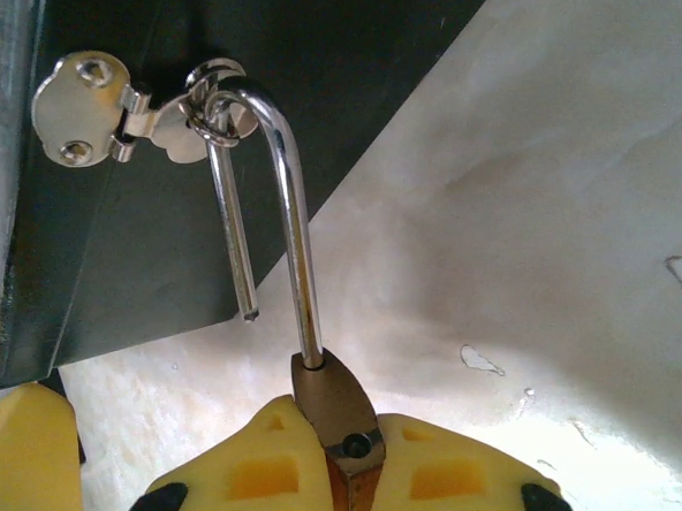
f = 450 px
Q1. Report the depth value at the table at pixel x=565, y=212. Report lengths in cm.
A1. It's 10 centimetres away.

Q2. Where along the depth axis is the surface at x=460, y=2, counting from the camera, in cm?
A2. 10 centimetres.

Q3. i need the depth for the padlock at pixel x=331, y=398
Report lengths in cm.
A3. Somewhere near 9 centimetres.

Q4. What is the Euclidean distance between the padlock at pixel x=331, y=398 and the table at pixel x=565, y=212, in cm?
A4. Around 6 centimetres, point to point.

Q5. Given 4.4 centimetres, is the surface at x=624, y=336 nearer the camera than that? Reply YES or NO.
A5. NO

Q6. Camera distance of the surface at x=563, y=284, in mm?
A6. That's 99 millimetres.

